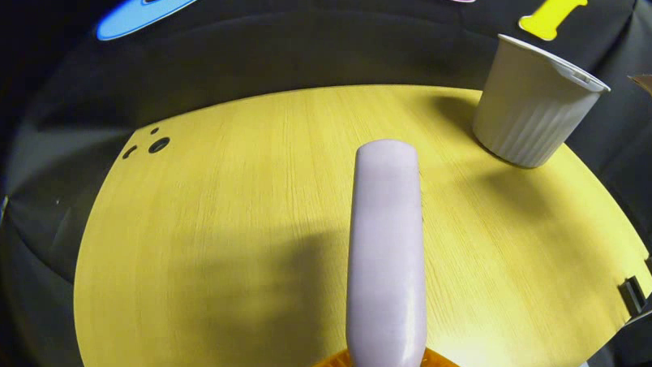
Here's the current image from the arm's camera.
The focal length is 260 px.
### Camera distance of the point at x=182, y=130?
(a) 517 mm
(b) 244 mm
(a)

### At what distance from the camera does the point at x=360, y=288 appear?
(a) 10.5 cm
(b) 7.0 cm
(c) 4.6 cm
(a)

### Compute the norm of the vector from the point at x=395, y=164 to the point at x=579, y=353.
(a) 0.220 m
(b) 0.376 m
(b)

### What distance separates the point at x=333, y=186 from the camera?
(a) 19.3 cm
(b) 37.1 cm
(b)

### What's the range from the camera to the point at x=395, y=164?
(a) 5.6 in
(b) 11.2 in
(a)

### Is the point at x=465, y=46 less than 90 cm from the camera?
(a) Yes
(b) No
(a)

